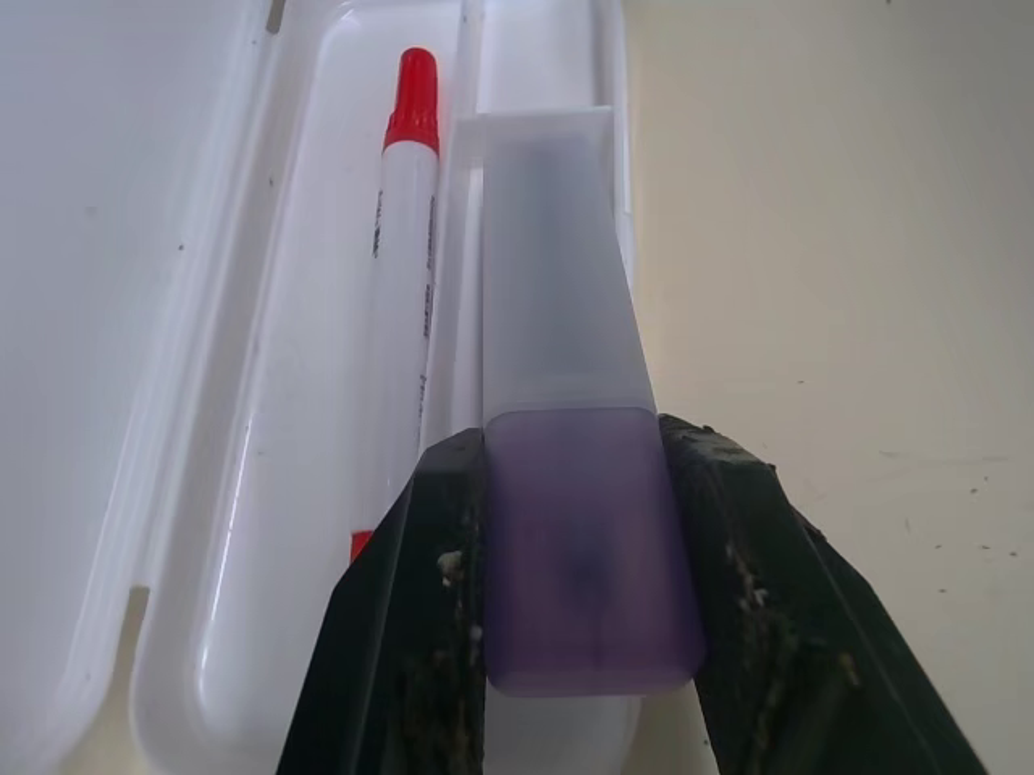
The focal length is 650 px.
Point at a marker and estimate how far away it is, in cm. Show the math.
Location: (404, 230)
Endpoints: (372, 300), (431, 303)
Size in the image = sqrt((431 - 372)^2 + (303 - 300)^2) = 59 px
Real size ≈ 1.3 cm
Depth = focal length * real size / size in the image = 650 * 1.3 / 59 = 14.3 cm
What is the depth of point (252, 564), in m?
0.128
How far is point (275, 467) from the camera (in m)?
0.134
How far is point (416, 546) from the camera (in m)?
0.067
